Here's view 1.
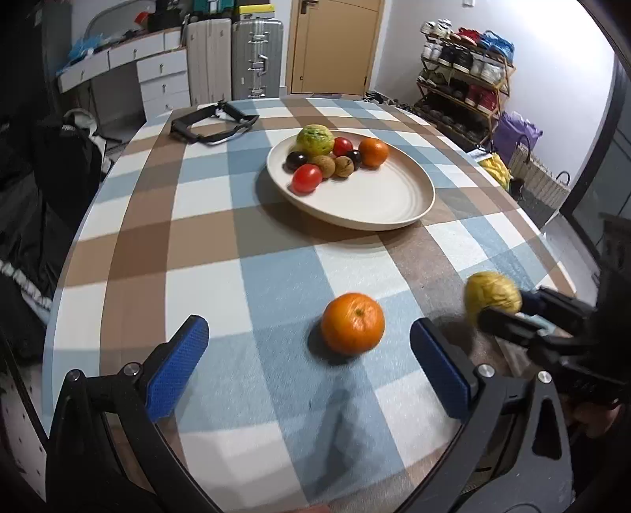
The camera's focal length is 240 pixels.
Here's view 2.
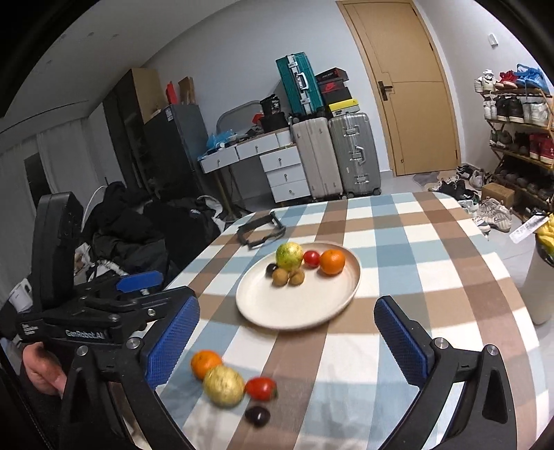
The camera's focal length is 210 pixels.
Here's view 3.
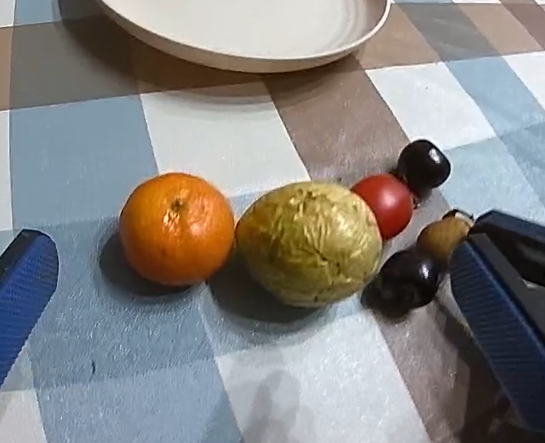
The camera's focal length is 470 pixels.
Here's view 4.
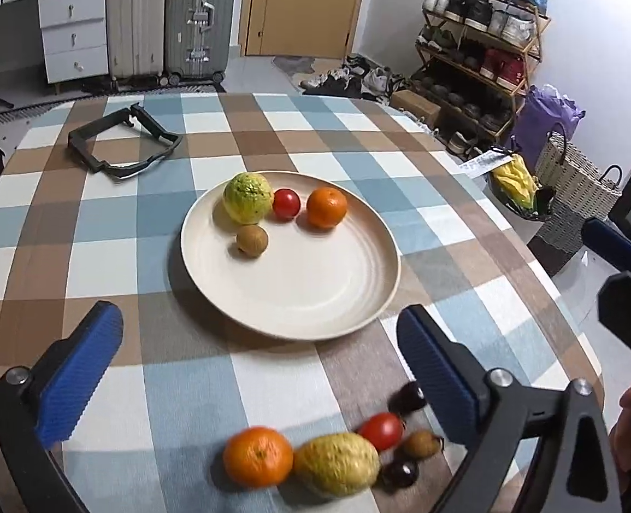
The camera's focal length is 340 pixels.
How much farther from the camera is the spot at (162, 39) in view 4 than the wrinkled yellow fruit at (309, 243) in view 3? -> 115.0 centimetres.
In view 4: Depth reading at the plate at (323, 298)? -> 29.4 centimetres.
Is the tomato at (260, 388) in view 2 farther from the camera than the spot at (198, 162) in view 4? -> No.
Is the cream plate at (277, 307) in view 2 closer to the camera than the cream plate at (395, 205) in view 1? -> No.
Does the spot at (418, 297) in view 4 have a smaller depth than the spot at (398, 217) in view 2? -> Yes.
